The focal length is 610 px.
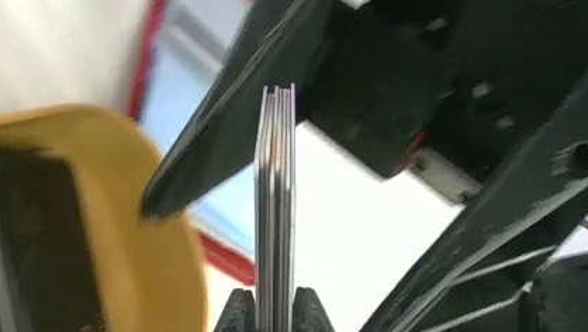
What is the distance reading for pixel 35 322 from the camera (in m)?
0.169

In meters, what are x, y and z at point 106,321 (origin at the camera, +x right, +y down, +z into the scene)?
(-0.066, 0.054, 0.207)

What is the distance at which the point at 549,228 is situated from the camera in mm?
170

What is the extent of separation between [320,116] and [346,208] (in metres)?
0.205

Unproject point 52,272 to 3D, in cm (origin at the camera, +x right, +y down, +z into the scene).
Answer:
(-7.4, 3.3, 18.3)

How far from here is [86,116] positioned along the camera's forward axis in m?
0.193

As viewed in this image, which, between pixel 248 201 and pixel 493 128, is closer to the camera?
pixel 493 128

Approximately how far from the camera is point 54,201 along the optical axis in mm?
195

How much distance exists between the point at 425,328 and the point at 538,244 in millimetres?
40

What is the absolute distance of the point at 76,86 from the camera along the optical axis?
0.794ft

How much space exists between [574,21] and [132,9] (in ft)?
0.621

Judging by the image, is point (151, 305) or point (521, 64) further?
point (151, 305)

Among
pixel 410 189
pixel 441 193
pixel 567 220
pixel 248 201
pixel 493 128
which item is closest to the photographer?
pixel 567 220

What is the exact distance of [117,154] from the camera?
0.696 ft

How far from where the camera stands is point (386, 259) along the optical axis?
17.67 inches

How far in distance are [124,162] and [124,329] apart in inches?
2.49

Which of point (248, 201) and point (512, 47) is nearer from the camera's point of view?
point (512, 47)

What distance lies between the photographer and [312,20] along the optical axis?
0.179 m

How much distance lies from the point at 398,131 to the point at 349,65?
2.7cm

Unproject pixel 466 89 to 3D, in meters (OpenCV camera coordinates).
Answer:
(0.052, -0.023, 0.187)

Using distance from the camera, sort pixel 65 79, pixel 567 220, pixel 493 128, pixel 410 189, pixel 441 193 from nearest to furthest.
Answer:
pixel 567 220 < pixel 493 128 < pixel 441 193 < pixel 65 79 < pixel 410 189

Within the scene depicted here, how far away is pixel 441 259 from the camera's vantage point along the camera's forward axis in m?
0.147

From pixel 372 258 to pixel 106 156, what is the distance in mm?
256
